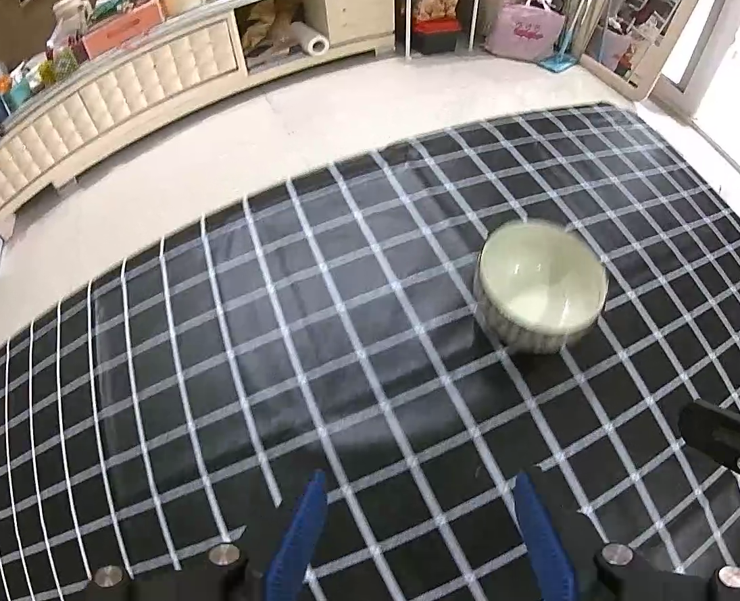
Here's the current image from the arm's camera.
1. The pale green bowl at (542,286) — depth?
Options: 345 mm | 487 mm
345 mm
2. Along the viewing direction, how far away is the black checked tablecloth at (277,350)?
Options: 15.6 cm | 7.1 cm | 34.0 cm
34.0 cm
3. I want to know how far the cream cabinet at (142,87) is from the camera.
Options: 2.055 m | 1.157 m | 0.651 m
1.157 m
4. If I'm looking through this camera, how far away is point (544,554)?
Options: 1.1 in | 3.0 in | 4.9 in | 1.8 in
3.0 in
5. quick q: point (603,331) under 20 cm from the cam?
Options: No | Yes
No
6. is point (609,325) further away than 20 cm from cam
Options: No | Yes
Yes
